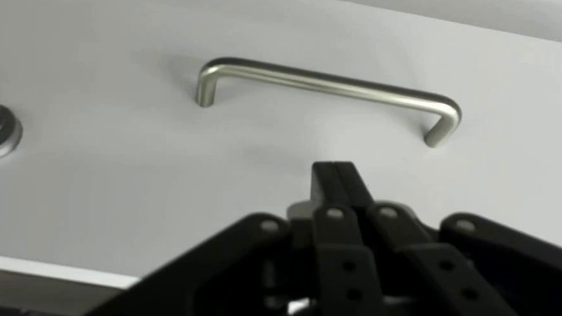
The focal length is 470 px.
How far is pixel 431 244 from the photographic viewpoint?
110mm

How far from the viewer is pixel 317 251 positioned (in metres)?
0.106

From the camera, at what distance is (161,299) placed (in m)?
0.094

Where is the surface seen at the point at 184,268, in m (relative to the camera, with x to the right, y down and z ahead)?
(-0.022, 0.025, 0.104)

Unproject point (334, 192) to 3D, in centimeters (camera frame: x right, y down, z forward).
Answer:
(1.6, 1.0, 14.6)

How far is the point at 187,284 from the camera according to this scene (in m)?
0.098

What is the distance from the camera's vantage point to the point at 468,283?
0.096 metres

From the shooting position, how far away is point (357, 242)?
11.4cm

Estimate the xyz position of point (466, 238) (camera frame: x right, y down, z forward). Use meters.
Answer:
(0.045, 0.020, 0.120)

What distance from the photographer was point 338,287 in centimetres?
9.3

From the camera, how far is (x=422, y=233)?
12.3cm

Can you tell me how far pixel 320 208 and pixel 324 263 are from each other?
0.116 ft

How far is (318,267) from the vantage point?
0.099 m
